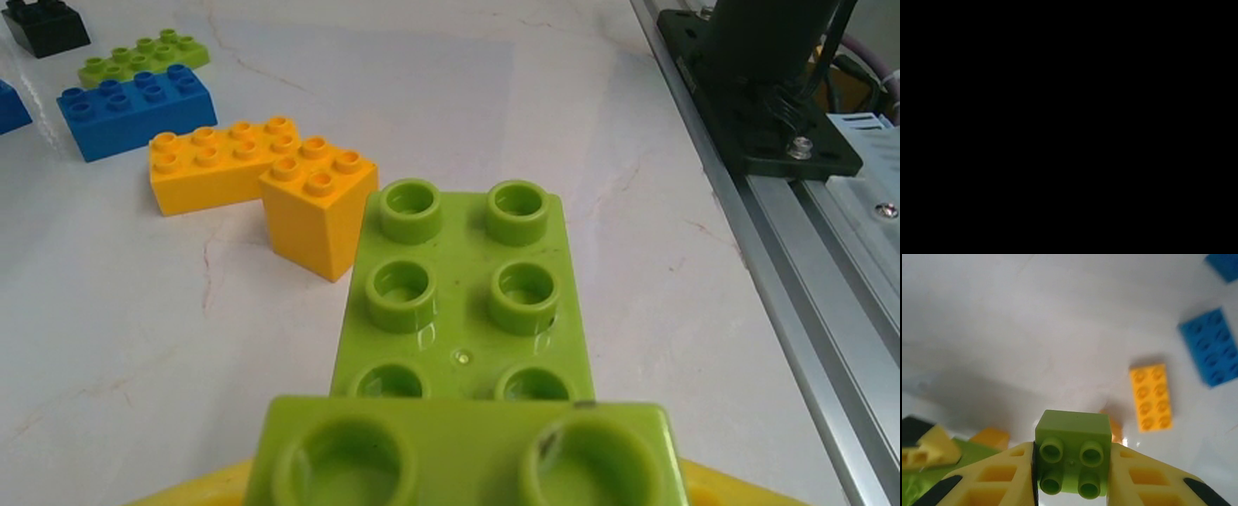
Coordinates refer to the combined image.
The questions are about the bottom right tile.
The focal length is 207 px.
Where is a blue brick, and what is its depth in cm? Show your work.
Position in the image: (1212, 346)
Edges: (1198, 316), (1227, 381)
Apparent size = sqrt((1227 - 1198)**2 + (381 - 316)**2) = 71 px
Physical size ~ 6.2 cm
Depth = focal length * physical size / apparent size = 207 * 6.2 / 71 = 18.1 cm
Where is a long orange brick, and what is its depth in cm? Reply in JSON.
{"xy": [1151, 397], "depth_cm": 19.5}
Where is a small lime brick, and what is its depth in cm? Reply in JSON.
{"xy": [1072, 455], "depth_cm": 8.5}
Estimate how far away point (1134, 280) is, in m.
0.20
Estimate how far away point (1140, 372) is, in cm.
19.3
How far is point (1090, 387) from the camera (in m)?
0.23
